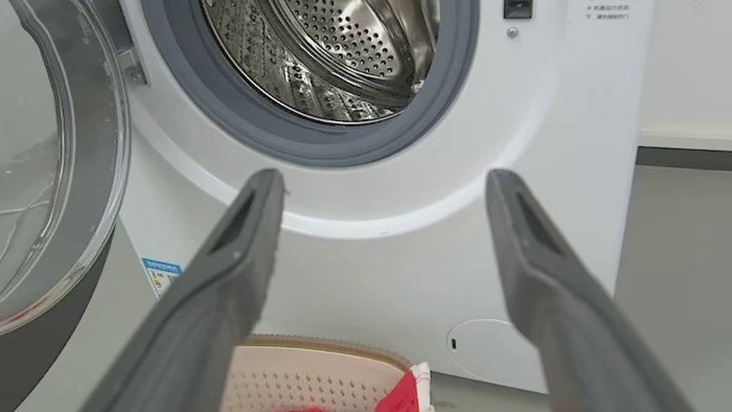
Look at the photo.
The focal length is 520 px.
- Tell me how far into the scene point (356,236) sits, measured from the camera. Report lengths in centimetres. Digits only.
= 57.2
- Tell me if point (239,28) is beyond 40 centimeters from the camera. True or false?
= true
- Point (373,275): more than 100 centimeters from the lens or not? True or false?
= false
